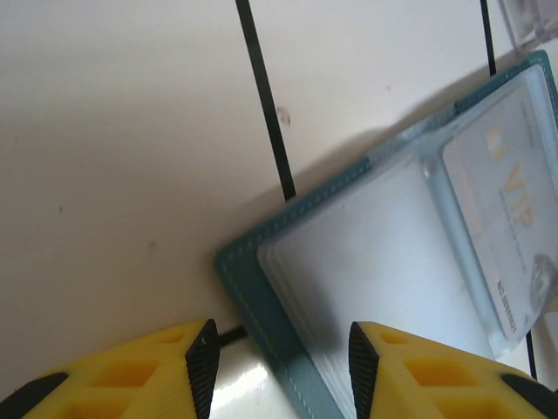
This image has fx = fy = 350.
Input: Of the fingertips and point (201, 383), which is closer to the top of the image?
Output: the fingertips
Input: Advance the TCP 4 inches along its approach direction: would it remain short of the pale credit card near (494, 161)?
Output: no
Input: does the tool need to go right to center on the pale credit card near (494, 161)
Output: yes
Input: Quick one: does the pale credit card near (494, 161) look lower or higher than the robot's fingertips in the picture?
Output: higher
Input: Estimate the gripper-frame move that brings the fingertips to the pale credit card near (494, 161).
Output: 3.2 inches right, 1.2 inches up, 2.3 inches forward
